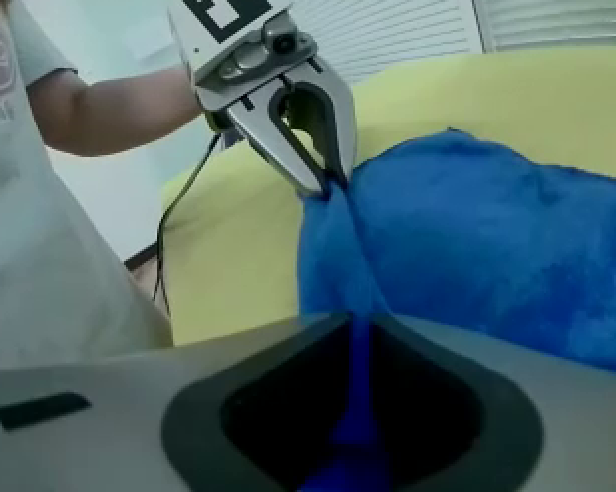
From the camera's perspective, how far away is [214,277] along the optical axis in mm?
226

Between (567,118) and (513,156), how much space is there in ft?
0.29

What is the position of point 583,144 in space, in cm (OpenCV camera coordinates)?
(18.9, -6.0, 14.8)

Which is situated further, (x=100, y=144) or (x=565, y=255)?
(x=100, y=144)

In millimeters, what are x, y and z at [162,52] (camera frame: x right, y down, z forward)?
(-1047, -1236, 1712)

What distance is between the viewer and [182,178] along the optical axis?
51.4 centimetres

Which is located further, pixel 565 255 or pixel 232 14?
pixel 232 14

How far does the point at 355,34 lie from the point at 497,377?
0.90m

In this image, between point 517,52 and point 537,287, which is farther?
point 517,52

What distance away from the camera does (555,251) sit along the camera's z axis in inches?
4.41

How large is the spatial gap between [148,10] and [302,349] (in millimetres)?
2401

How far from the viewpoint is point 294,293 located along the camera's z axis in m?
0.18

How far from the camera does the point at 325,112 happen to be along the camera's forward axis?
223 millimetres

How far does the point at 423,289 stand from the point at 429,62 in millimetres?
578

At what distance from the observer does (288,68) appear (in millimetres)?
211

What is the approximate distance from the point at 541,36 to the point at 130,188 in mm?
2319

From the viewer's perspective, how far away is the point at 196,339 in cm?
18.3

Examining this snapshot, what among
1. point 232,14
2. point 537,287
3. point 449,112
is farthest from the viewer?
point 449,112

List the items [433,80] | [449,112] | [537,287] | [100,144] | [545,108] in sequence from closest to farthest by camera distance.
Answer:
[537,287]
[545,108]
[449,112]
[100,144]
[433,80]

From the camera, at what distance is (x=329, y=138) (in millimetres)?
223

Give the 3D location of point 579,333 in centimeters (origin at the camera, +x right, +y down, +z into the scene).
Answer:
(10.7, 4.4, 9.7)

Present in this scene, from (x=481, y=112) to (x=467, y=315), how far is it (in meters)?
0.23

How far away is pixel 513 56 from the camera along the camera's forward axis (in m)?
0.34
